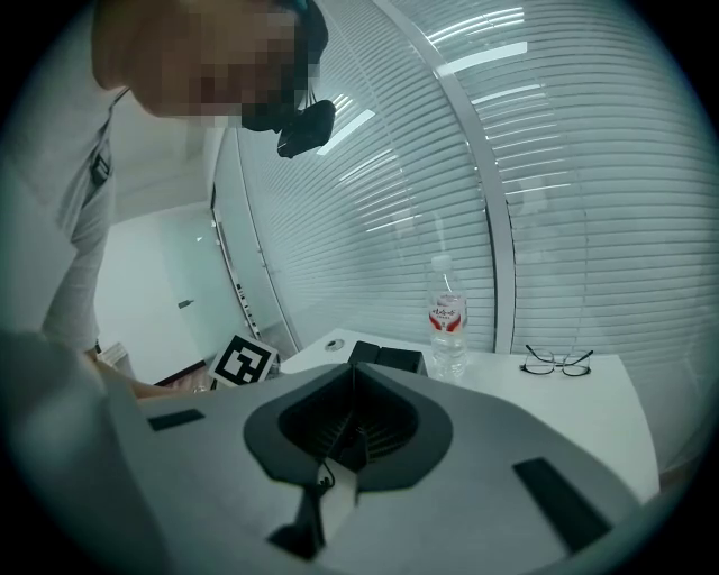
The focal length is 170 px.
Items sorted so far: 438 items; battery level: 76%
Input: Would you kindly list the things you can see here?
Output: I can see a person wearing a dark device on their head, a clear bottle, a pair of glasses, a white table, a black-and-white square marker, blinds and a grey device with a dark opening.
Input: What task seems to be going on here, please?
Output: Handling or setting up a grey device
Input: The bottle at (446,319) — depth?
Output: About 0.252 metres.
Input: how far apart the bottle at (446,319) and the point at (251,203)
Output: About 1.106 metres.
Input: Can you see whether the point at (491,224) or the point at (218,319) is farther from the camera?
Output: The point at (218,319).
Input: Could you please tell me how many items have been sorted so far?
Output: So far, 438 items have been sorted.
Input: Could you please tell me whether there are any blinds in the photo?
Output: Yes, there are blinds behind the glass panels.
